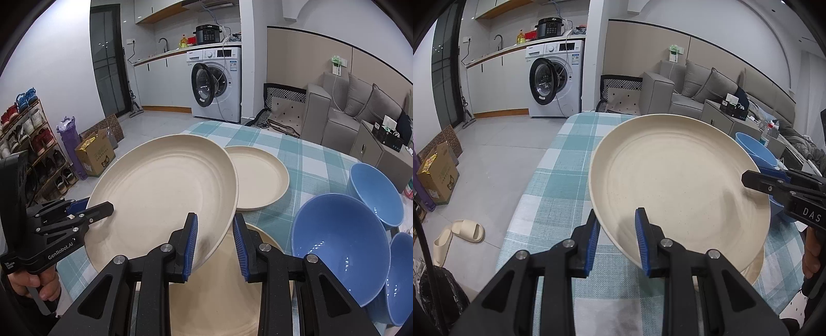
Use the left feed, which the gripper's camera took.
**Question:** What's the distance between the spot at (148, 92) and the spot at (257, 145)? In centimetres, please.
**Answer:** Just about 240.4 cm.

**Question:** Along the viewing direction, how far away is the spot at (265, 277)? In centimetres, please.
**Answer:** It's 6.4 cm away.

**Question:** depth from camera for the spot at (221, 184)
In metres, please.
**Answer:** 0.160 m from the camera.

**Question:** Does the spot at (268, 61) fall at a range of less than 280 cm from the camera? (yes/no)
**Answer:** yes

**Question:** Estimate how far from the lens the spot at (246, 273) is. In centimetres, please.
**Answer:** 6.7 cm or so.

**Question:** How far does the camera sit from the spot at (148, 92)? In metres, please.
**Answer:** 2.110 m from the camera.

